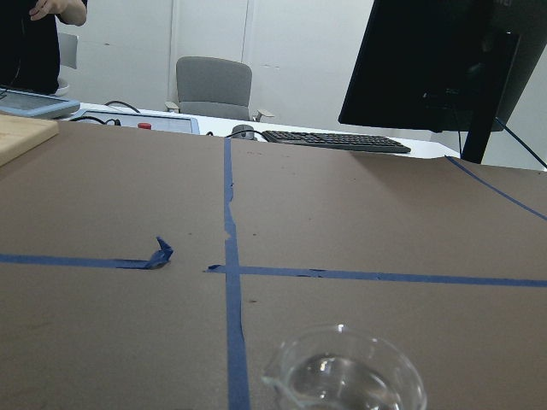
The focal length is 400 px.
The distance between the lens and the point at (14, 263) is 261 mm.
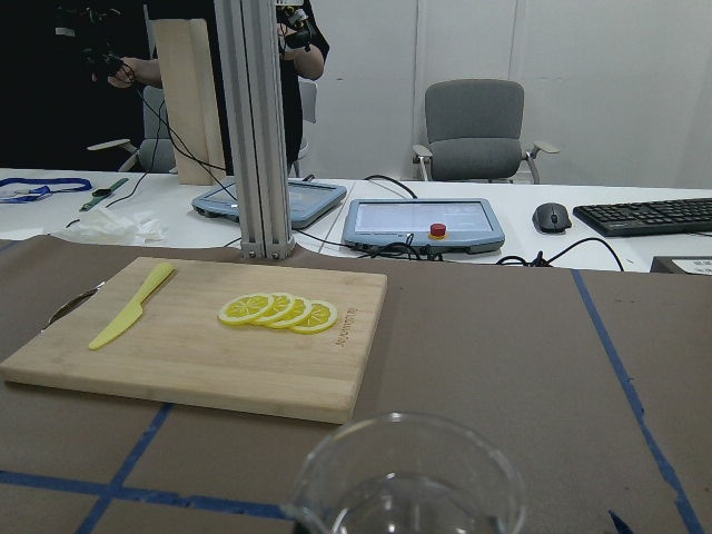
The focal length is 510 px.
The distance between the lens and the point at (484, 279) is 641 mm.
